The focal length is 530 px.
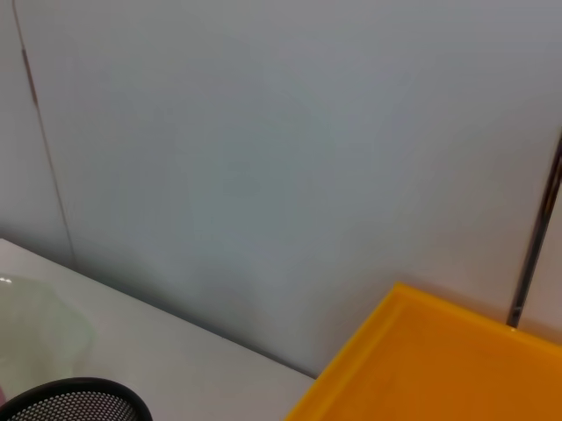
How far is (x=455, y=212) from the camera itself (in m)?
0.297

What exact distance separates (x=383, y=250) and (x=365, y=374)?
0.250ft

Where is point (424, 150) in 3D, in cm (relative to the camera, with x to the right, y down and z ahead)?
(7.5, -3.4, 29.0)

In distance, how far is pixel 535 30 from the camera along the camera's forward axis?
23.9 cm

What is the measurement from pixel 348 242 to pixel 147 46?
0.621ft

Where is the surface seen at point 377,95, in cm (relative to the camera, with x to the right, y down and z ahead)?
(4.9, -6.4, 29.0)

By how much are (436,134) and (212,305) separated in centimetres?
25.0

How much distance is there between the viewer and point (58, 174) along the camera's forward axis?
0.480m

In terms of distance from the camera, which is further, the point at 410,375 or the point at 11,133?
the point at 11,133

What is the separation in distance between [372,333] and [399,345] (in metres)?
0.020

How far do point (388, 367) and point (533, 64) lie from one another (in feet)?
0.594

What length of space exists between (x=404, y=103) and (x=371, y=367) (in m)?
0.151

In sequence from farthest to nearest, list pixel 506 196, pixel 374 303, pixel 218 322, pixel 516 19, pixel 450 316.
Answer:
pixel 218 322, pixel 374 303, pixel 450 316, pixel 506 196, pixel 516 19

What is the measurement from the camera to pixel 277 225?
372 millimetres

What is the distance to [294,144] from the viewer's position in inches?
13.09

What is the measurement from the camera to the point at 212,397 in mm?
385

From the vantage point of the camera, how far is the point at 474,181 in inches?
11.17

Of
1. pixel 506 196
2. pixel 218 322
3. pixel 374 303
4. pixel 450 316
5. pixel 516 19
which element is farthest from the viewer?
pixel 218 322

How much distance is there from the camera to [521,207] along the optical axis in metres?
0.278

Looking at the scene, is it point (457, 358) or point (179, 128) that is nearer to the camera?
point (457, 358)

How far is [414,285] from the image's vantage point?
1.095ft

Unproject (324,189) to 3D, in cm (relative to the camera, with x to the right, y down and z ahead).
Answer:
(2.4, -1.4, 33.6)

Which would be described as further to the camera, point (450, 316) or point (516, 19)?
point (450, 316)
